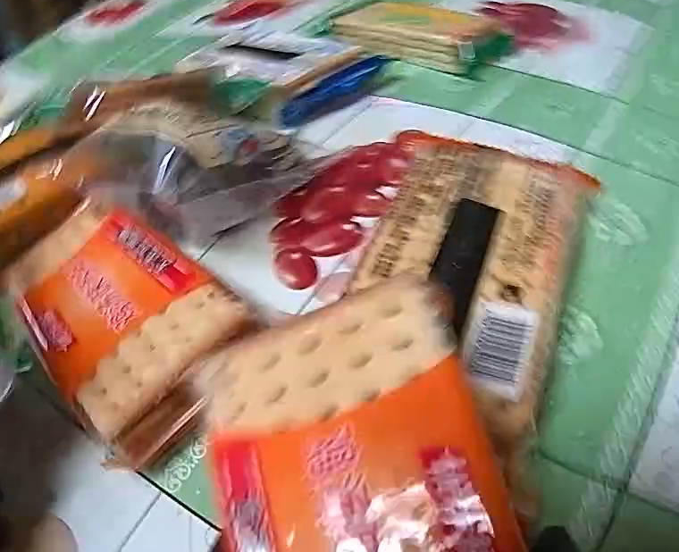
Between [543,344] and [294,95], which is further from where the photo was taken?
[294,95]

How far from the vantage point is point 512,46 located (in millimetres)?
281

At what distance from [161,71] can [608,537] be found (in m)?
0.350

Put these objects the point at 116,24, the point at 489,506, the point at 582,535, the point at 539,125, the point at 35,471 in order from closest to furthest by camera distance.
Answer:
the point at 489,506, the point at 582,535, the point at 35,471, the point at 539,125, the point at 116,24

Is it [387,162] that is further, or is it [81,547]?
[387,162]

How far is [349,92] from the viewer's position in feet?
0.817

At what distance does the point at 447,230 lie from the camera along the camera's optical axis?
0.156 meters

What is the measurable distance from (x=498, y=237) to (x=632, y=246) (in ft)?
0.182

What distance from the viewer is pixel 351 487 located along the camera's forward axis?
89 mm

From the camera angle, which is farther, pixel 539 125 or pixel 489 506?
pixel 539 125

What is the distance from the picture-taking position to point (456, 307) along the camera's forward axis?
0.447 feet

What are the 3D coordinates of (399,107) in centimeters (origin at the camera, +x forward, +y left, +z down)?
(24.2, -2.6, -7.8)

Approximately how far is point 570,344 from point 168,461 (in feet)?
0.385

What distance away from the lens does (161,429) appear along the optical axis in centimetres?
13.5

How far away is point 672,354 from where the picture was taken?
5.35 inches

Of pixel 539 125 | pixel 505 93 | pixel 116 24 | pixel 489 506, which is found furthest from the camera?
pixel 116 24

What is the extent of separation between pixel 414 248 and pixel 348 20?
19.3cm

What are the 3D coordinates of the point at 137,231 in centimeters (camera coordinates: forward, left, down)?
(17.9, 6.9, -1.7)

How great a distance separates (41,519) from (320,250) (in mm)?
123

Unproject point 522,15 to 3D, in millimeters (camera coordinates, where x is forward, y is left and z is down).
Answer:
(315, -110, -174)

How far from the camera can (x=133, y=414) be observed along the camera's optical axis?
132 millimetres

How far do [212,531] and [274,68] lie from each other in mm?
203

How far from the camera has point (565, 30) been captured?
0.967 feet
